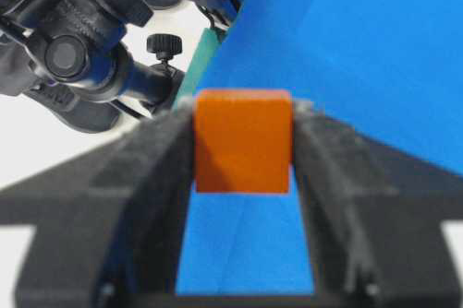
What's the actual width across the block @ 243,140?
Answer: Roughly 2.3 cm.
